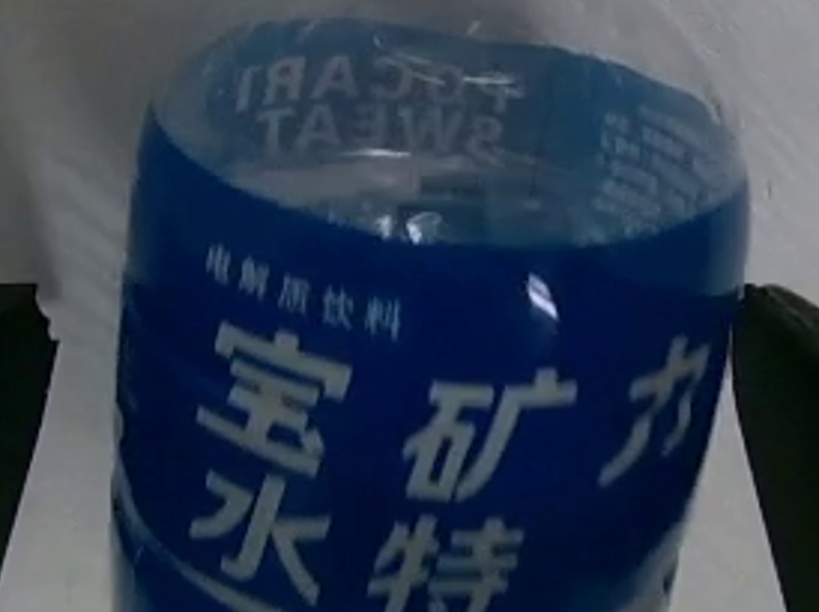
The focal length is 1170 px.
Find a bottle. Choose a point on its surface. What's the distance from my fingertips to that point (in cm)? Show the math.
Where the fingertips would meet: pixel (383, 308), depth ≈ 14.9 cm
Bottle: pixel (431, 282), depth ≈ 9.8 cm
Forward = object depth − fingertip depth = 9.8 − 14.9 = -5.1 cm
Right of the fingertips ≈ 0.6 cm
Down from the fingertips ≈ -0.8 cm
Total distance = √(forward² + right² + down²) = √((-5.1)² + 0.6² + (-0.8)²) = 5.2 cm
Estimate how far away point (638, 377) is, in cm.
10.8
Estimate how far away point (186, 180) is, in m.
0.104
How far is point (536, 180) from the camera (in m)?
0.105
